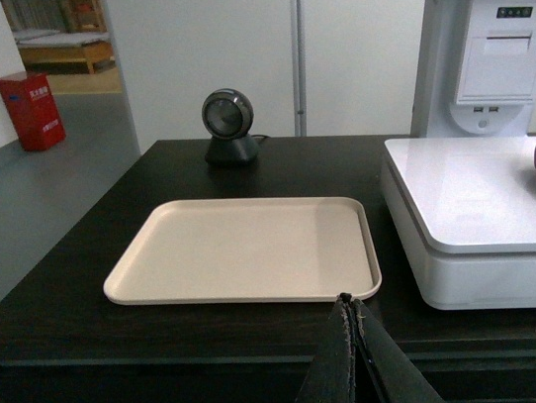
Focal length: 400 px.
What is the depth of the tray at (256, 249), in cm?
49.0
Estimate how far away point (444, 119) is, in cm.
65.3
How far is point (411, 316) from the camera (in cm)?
39.6
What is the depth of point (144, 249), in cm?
50.8
